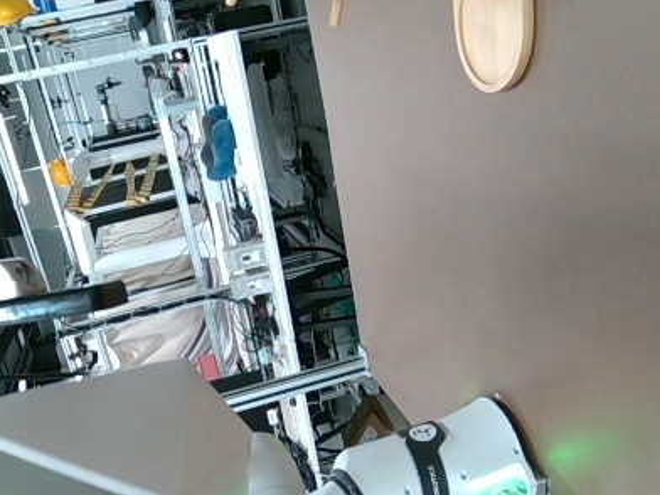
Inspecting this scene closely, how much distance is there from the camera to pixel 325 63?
4.499 feet

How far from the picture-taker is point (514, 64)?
0.697m

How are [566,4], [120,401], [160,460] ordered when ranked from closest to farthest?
[160,460] < [120,401] < [566,4]

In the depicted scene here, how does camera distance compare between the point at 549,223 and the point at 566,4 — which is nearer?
the point at 566,4

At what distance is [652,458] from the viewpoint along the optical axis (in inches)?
24.85

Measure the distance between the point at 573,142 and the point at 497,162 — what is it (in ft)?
0.493

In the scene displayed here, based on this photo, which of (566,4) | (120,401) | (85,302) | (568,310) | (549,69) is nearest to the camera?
(120,401)

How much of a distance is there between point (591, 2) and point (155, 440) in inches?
22.82

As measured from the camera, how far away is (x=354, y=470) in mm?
881

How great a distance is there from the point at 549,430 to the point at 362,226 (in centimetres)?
65.5

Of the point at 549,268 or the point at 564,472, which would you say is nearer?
the point at 549,268

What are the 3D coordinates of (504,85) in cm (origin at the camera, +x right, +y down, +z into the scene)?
(18.2, -16.9, 72.2)

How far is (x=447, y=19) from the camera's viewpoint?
0.840 meters

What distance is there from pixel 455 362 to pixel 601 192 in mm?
493

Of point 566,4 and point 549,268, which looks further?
point 549,268

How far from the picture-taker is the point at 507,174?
78.4 centimetres

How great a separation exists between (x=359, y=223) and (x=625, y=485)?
813 millimetres

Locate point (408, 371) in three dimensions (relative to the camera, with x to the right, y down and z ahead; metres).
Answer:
(0.155, 0.248, 1.302)

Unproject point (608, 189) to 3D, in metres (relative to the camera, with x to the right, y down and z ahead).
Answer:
(0.250, -0.051, 0.618)

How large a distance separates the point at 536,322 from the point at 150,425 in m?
0.708

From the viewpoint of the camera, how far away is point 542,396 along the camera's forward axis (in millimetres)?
808

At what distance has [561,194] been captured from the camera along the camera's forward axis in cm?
69.1

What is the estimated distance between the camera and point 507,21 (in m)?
0.688
